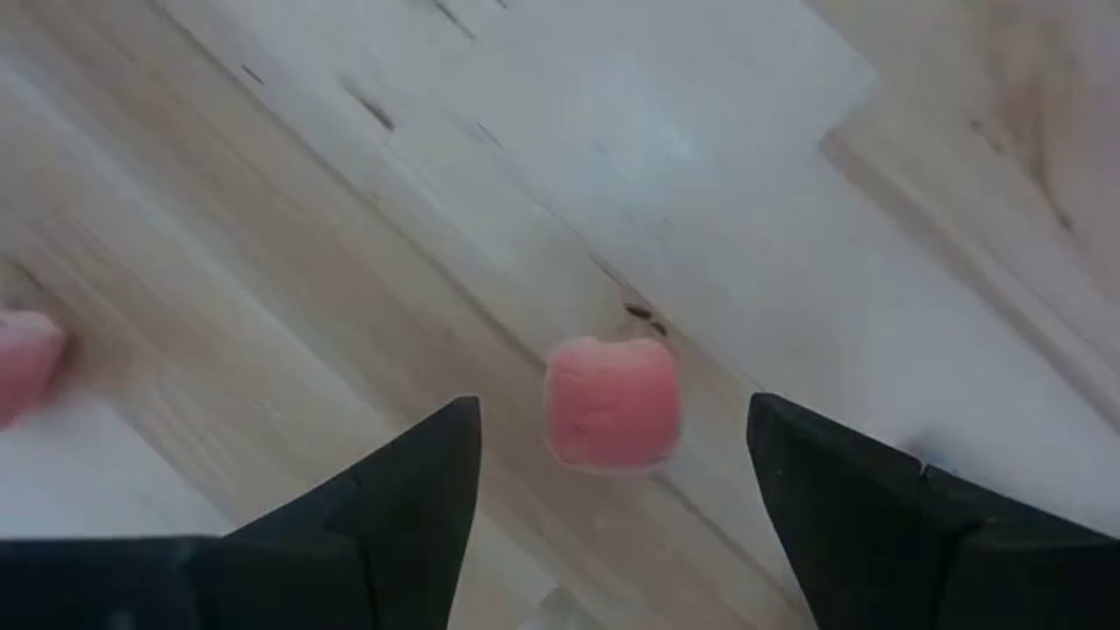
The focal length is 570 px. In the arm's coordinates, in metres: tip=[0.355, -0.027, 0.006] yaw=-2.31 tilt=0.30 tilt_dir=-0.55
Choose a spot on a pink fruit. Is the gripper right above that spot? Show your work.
Pink fruit: pixel (32, 340)
Spot straight below the gripper: (613, 394)
Error right in the picture ≈ -0.124 m
Error up in the picture ≈ 0.013 m
Picture right, in the arm's axes = (cos(yaw), sin(yaw)) = (cos(-2.31), sin(-2.31)) = (-0.674, -0.739)
Picture up, in the arm's axes = (-sin(yaw), cos(yaw)) = (0.739, -0.674)
Move = error right · picture right + error up · picture up = -0.124 · (-0.674, -0.739) + 0.013 · (0.739, -0.674) = (0.093, 0.083) m
Target = tip + move = (0.355, -0.027) + (0.093, 0.083) = (0.448, 0.056) m
Length of the move = √(0.093² + 0.083²) = 0.125 m
Lined up (within 0.02 m)? 0.125 ≥ 0.02, so no
